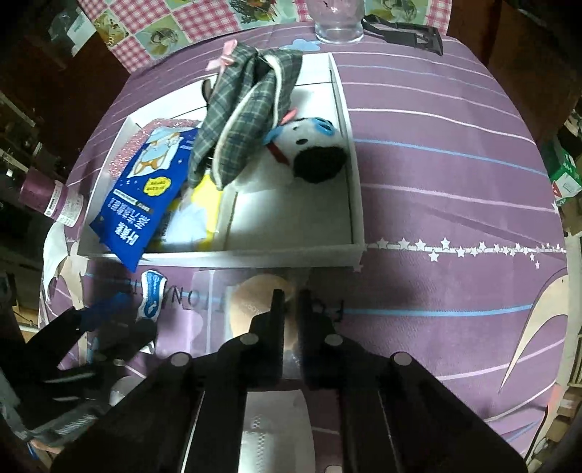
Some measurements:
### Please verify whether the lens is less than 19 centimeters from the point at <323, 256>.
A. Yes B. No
A

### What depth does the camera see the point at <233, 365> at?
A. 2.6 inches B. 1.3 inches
A

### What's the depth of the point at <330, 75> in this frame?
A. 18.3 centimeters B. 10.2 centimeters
A

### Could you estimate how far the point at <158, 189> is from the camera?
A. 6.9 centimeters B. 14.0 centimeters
B

